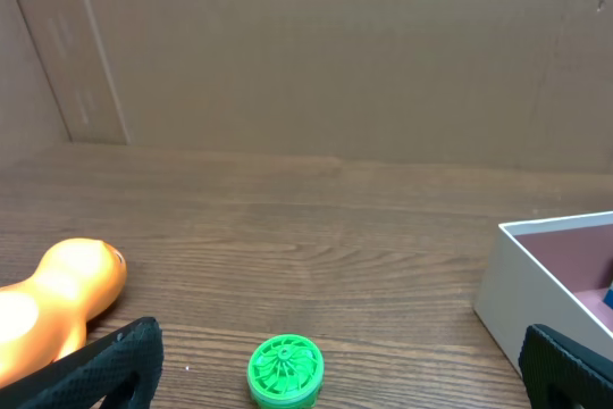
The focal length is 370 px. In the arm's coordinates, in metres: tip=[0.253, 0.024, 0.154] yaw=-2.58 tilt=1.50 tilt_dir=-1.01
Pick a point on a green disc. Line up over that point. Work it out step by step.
Green disc: pixel (286, 368)
Spot straight below the gripper: below the picture
Offset right in the picture ≈ -0.032 m
Offset up in the picture ≈ 0.090 m
Picture right, in the arm's axes = (cos(yaw), sin(yaw)) = (cos(-2.58), sin(-2.58)) = (-0.846, -0.533)
Picture up, in the arm's axes = (-sin(yaw), cos(yaw)) = (0.533, -0.846)
Move = offset right × picture right + offset up × picture up = -0.032 × (-0.846, -0.533) + 0.090 × (0.533, -0.846) = (0.075, -0.059) m
Target = tip + move = (0.253, 0.024) + (0.075, -0.059) = (0.328, -0.035) m
Distance to move = √(0.075² + (-0.059)²) = 0.095 m
Lined up before the move (within 0.02 m)? 0.095 ≥ 0.02, so no
